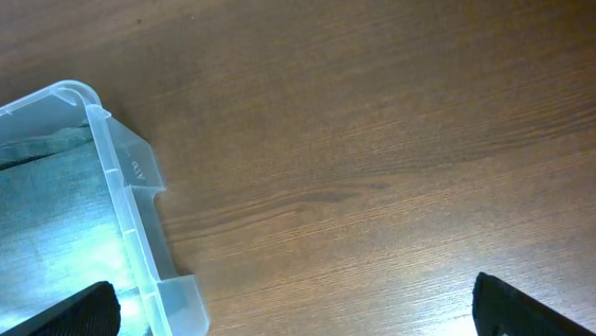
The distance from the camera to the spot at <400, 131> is 0.397 m.
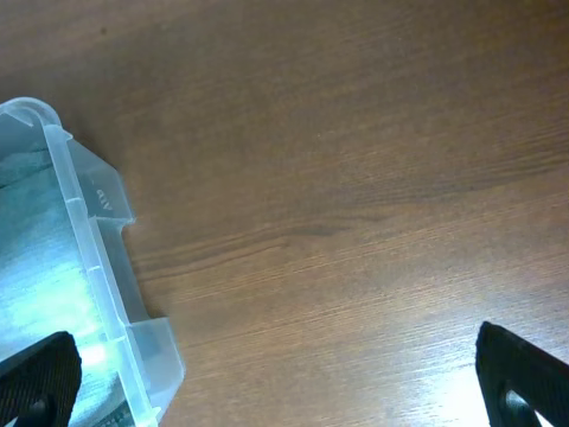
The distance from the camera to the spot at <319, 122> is 0.400 m.
